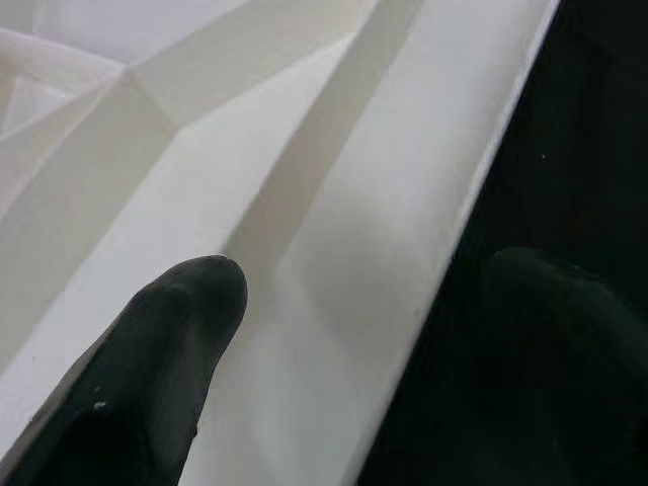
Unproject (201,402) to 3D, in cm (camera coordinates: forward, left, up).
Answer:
(7.8, 2.4, -3.0)

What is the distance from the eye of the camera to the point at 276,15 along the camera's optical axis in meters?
0.174

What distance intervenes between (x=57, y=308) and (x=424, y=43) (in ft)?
0.650

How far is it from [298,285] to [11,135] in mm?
130

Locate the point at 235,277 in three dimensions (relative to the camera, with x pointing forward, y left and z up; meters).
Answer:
(0.098, 0.022, -0.008)

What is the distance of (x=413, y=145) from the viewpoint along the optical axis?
165 mm

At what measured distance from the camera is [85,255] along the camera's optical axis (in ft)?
0.599

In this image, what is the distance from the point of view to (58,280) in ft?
0.580

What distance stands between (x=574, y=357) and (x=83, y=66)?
0.710ft

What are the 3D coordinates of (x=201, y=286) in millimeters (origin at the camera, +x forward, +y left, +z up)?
(82, 25, -9)

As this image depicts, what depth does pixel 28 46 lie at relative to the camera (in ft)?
0.653

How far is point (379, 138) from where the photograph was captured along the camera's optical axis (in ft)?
0.558

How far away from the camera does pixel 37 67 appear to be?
0.209 m

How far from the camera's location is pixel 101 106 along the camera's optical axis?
0.172 meters

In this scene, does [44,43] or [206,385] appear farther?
[44,43]

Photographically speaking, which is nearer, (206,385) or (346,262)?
(206,385)

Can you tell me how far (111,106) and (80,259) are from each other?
6.9 centimetres

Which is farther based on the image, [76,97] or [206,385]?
[76,97]

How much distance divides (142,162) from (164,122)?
0.023 m

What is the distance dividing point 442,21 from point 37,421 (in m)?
0.191

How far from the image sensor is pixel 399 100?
0.569ft
